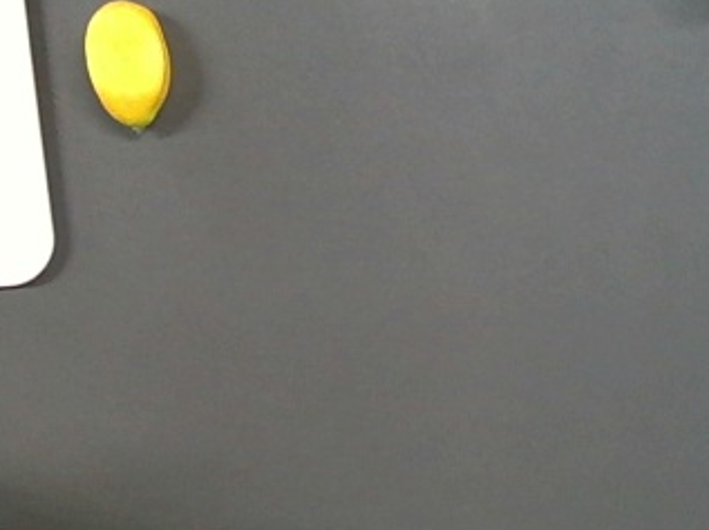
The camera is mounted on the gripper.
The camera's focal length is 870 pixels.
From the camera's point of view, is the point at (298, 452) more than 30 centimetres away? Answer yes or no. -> Yes.
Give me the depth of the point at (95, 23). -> 58.2 centimetres.
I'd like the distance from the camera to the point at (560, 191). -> 64.1 centimetres.
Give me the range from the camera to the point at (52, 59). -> 61.5 centimetres.
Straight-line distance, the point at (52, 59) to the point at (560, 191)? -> 38.1 centimetres.
